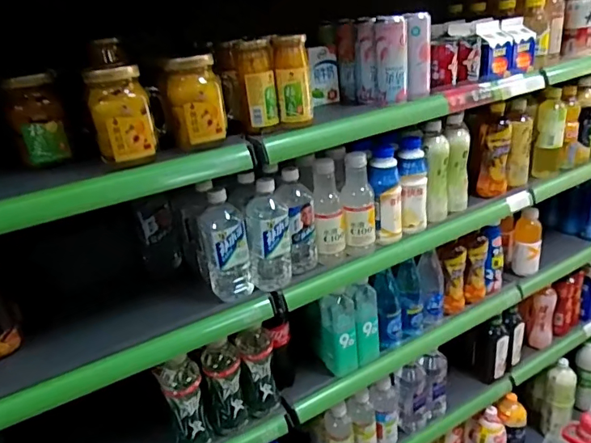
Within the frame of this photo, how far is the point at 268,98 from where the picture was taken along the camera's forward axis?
2.449 ft

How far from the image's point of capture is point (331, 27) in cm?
92.3

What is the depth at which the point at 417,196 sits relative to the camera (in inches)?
37.97

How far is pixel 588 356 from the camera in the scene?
5.162 ft

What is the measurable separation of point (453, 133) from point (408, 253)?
265 mm

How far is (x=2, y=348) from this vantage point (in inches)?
28.79

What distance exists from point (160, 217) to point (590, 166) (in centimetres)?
108.5

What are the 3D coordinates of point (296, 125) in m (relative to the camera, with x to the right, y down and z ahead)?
(0.001, -0.155, 0.778)

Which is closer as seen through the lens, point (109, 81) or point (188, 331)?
point (109, 81)

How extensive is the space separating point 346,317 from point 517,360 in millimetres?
682

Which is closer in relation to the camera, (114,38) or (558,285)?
(114,38)

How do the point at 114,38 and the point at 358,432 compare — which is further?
the point at 358,432

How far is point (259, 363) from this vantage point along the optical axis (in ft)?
2.944

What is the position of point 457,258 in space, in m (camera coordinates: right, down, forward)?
(0.372, 0.085, 1.109)

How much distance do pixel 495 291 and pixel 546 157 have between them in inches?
13.89

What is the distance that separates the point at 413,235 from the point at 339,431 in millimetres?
471

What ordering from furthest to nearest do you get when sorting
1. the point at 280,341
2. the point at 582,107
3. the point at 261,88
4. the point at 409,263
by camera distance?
the point at 582,107 > the point at 409,263 > the point at 280,341 > the point at 261,88

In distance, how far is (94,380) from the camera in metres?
0.710

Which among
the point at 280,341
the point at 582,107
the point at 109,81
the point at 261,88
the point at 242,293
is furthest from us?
the point at 582,107

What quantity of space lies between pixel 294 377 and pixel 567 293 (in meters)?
0.903

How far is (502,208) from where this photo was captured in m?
1.105

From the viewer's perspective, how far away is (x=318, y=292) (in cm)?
91.7

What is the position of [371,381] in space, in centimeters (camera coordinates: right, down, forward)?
(16.8, 35.4, 106.3)
